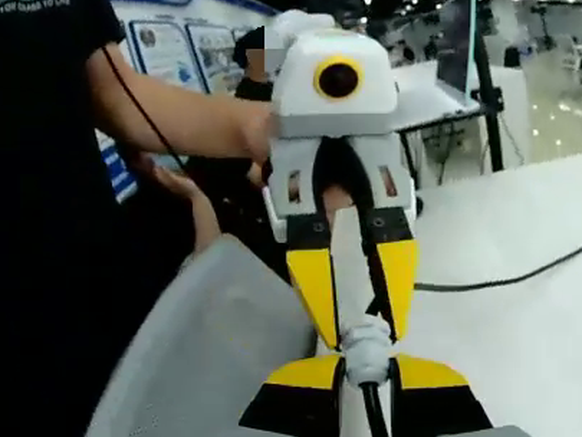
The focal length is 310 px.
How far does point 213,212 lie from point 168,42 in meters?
1.793

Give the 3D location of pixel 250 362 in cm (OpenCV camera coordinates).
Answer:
(-5.0, 15.7, 30.7)

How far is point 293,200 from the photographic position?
0.540 ft

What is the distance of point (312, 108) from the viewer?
0.159 m

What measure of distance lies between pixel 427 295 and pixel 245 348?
0.759 feet

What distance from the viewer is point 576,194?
354 mm

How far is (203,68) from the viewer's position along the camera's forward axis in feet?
7.179

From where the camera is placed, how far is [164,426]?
0.706 ft

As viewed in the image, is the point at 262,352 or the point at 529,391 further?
the point at 262,352

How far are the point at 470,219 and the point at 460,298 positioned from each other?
0.176 meters

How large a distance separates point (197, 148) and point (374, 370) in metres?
0.298

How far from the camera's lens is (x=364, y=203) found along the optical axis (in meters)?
0.171

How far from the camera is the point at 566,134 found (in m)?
1.957

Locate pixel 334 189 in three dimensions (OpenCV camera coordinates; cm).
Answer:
(2.8, -1.9, 19.7)

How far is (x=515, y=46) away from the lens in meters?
3.662

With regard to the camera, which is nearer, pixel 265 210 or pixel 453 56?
pixel 453 56

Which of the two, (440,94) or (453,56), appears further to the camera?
(440,94)
